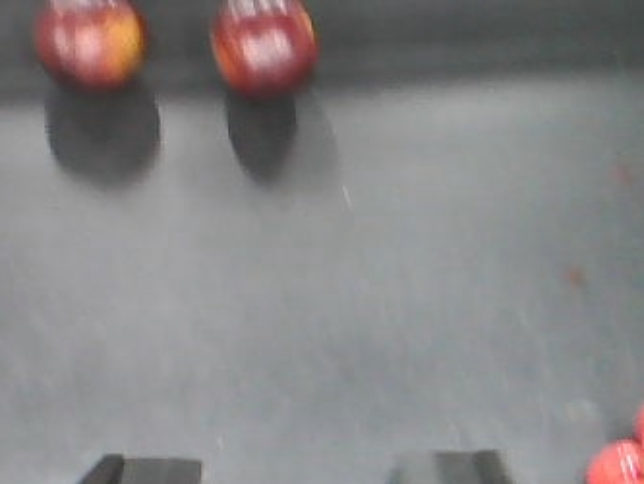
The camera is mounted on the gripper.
3D distance between point 207,260 and point 45,347: 9.7 cm.
point 267,219 to point 467,239 dist: 11.2 cm.
range to point 600,293: 51.0 cm.
point 467,239 observed depth: 53.3 cm.
point 300,47 depth from viewpoint: 57.6 cm.
estimated depth of point 45,347: 46.7 cm.
